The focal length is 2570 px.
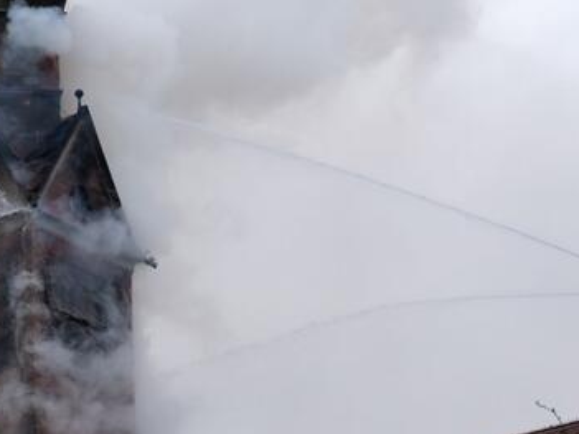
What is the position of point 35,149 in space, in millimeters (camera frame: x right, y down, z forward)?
(-6389, -1700, 64420)

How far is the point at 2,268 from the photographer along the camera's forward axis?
62.5m

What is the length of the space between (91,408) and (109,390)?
0.96 metres

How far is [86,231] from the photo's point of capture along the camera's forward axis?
63.8m

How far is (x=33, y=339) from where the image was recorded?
2417 inches

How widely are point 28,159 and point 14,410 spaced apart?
7027mm

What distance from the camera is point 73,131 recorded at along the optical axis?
64.0 meters

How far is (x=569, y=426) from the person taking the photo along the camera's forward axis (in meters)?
52.7

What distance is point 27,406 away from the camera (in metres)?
60.4

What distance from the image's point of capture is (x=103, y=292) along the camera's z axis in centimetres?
6373

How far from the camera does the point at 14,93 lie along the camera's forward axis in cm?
6580

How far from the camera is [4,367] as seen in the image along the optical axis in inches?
2411

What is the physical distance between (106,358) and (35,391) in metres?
2.85

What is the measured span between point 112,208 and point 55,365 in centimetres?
508

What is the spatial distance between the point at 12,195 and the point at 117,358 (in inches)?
189

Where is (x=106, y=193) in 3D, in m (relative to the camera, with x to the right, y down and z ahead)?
(-4.61, -0.58, 64.66)

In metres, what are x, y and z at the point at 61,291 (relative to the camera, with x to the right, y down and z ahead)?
(-5.54, 1.81, 62.43)

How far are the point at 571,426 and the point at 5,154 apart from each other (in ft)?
59.0
